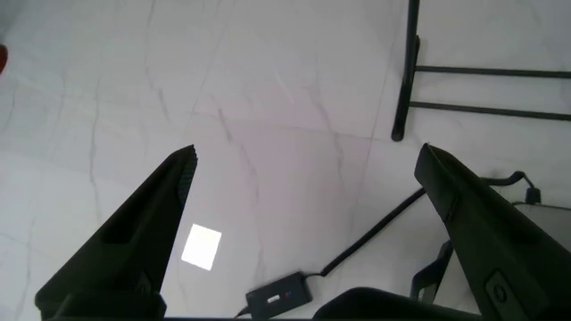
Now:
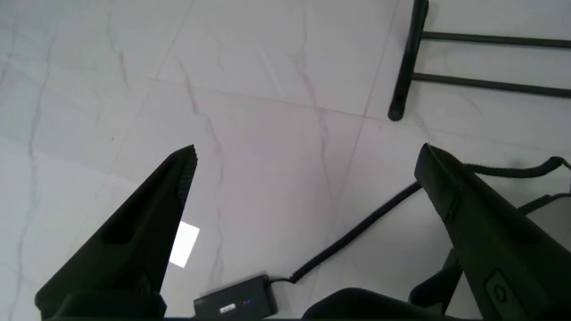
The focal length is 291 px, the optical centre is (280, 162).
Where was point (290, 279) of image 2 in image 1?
[321, 273]
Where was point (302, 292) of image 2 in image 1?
[331, 284]
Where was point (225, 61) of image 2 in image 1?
[251, 94]
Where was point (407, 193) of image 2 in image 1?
[413, 199]
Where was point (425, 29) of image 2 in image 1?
[418, 63]
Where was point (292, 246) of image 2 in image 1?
[319, 247]
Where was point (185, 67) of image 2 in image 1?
[217, 101]
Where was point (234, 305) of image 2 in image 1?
[278, 296]
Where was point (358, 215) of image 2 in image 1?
[371, 220]
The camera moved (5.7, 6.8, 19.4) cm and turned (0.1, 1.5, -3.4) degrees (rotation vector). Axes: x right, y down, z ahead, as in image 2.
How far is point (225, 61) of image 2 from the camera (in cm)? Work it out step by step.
Same point in image 1: (251, 94)
Lens distortion: small
Without the rotation = (251, 94) rotated by (-0.1, -1.5, 3.4) degrees = (247, 93)
Shift in y = 93 − 61 = 32 px
Pixels from centre = 93 − 162 = -69 px
Depth = (focal length × move down − pixels from centre × move ahead) / shift = (291 × 6.8 − (-69) × 19.4) / 32 = (1978.8 − (-1338.6)) / 32 = 3317.4 / 32 = 103.7 cm
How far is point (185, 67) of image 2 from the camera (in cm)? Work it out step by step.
Same point in image 1: (217, 101)
Lens distortion: small
Without the rotation = (217, 101) rotated by (-0.1, -1.5, 3.4) degrees = (213, 97)
Shift in y = 97 − 67 = 30 px
Pixels from centre = 97 − 162 = -65 px
Depth = (focal length × move down − pixels from centre × move ahead) / shift = (291 × 6.8 − (-65) × 19.4) / 30 = (1978.8 − (-1261)) / 30 = 3239.8 / 30 = 108.0 cm
